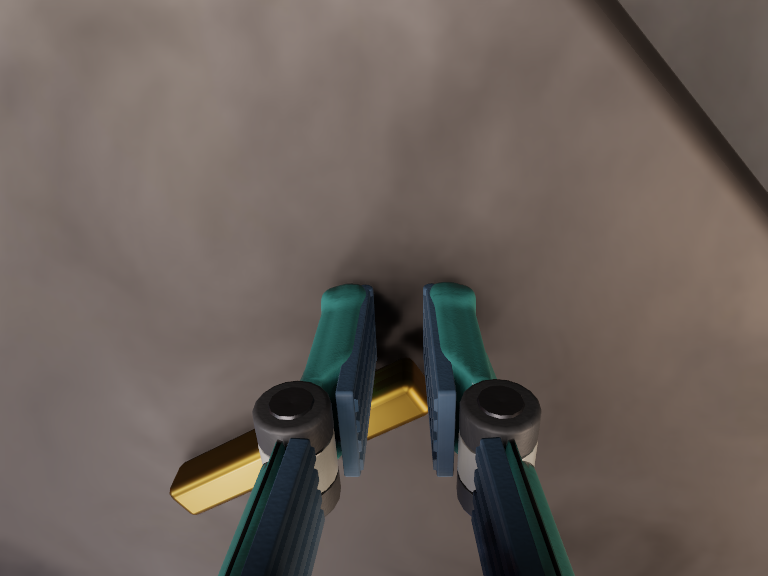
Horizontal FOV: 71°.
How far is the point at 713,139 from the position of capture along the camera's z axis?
124mm

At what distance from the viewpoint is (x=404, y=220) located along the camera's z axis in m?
0.133

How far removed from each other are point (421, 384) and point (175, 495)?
8.7 centimetres

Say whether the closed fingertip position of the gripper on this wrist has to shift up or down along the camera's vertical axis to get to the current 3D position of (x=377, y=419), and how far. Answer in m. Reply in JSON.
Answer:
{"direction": "down", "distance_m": 0.020}

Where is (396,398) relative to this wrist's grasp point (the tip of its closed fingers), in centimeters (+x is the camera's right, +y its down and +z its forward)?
(0.0, 1.3, 0.9)

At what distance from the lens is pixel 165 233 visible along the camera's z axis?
137mm

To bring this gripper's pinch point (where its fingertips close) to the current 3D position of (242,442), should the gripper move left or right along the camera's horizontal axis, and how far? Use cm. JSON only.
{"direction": "left", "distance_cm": 4.7}

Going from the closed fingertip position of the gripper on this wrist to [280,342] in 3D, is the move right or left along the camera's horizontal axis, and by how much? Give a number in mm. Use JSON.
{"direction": "left", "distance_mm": 33}

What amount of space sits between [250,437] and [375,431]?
0.042 m

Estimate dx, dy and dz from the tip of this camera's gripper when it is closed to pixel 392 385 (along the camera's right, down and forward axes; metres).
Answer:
(-0.001, 0.010, 0.009)

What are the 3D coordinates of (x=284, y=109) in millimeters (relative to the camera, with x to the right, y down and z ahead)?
(-22, -40, 121)

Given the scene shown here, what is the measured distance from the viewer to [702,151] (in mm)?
123

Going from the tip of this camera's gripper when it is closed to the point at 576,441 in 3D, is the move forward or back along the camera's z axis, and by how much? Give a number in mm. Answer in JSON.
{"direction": "forward", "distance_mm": 33}

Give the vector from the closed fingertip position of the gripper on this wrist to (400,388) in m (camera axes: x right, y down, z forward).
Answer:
(0.001, 0.010, 0.008)

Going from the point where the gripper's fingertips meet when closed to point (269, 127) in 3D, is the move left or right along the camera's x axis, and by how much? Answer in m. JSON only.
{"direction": "left", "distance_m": 0.030}

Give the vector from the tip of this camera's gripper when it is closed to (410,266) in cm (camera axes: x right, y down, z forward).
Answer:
(0.3, -2.2, 0.4)

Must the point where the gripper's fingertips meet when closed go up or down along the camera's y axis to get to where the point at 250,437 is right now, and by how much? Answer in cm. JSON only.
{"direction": "down", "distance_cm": 3.0}

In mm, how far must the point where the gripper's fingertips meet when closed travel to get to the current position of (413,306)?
16

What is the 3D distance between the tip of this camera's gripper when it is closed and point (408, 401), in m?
0.017
